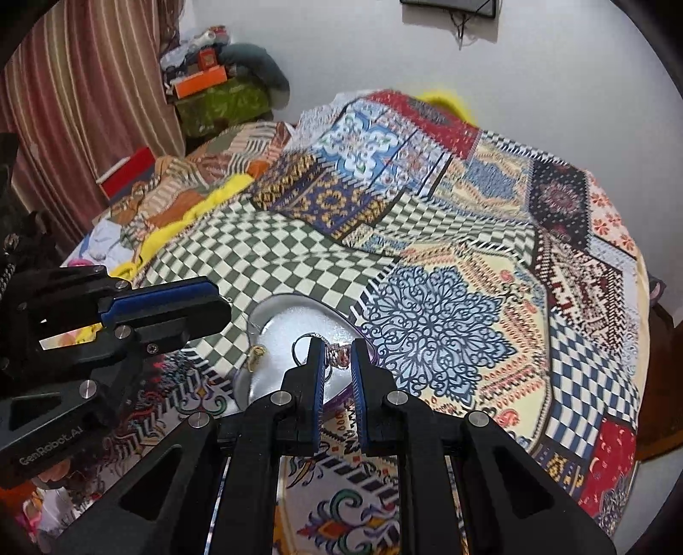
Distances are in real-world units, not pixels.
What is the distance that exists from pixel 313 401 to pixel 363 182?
0.36 m

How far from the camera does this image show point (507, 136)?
86.4 centimetres

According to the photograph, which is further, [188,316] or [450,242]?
[450,242]

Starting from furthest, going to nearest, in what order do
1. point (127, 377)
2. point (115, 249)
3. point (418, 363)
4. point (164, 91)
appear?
point (164, 91), point (115, 249), point (418, 363), point (127, 377)

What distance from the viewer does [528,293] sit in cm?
19.8

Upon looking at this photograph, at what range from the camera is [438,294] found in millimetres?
218

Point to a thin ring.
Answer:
(302, 341)

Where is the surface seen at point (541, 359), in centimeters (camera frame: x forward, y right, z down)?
(14.9, 16.0, 5.9)

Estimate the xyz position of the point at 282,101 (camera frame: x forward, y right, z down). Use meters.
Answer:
(1.354, -0.312, -1.134)

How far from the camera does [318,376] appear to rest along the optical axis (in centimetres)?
9.3

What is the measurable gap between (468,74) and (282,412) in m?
1.30

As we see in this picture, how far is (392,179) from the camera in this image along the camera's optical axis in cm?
37.9

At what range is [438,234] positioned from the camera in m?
0.30

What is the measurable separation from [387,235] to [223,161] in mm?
764

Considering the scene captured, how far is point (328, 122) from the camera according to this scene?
42.1 cm

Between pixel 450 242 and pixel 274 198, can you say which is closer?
pixel 450 242

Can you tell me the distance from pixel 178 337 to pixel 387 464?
12.9 centimetres

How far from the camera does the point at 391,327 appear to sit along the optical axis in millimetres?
204
